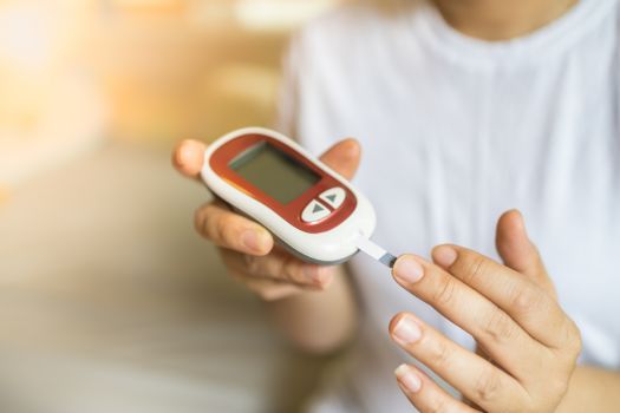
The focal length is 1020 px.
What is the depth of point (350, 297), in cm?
62.8
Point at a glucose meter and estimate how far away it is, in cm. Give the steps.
Pixel: (291, 196)
Edges: (210, 144), (392, 262)
Span in pixels = sqrt((392 - 210)^2 + (262 - 144)^2) = 217 px
True span ≈ 10.4 cm
Depth = focal length * true span / span in pixels = 1020 * 10.4 / 217 = 48.9 cm
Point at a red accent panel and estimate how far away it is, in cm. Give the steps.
Pixel: (266, 200)
Edges: (217, 149), (346, 217)
Span in pixels = sqrt((346 - 217)^2 + (217 - 149)^2) = 146 px
True span ≈ 7.0 cm
Depth = focal length * true span / span in pixels = 1020 * 7.0 / 146 = 48.9 cm
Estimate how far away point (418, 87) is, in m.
0.566
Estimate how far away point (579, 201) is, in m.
0.524
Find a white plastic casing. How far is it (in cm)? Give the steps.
Pixel: (280, 227)
Edges: (204, 157), (357, 247)
Span in pixels = sqrt((357 - 204)^2 + (247 - 157)^2) = 178 px
True span ≈ 8.1 cm
Depth = focal length * true span / span in pixels = 1020 * 8.1 / 178 = 46.4 cm
